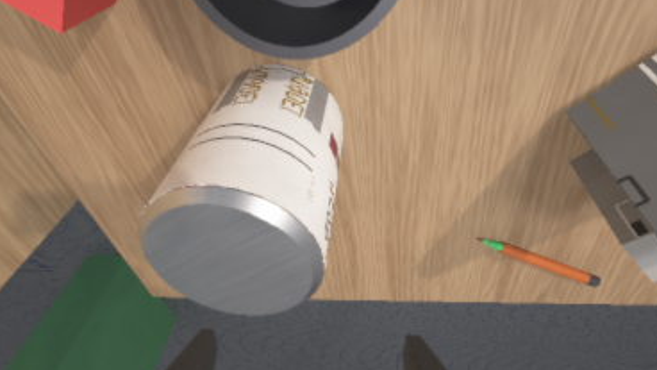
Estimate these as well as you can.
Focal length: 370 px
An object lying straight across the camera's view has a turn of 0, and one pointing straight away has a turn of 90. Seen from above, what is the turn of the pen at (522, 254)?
21 deg
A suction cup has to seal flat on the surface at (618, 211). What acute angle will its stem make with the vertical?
90 deg
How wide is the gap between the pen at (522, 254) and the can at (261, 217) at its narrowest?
11.7 centimeters
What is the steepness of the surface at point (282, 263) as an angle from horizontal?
0 deg
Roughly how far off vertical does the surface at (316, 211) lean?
0 deg
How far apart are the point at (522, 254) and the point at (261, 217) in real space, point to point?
21.5 centimeters
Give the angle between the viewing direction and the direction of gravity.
39 deg
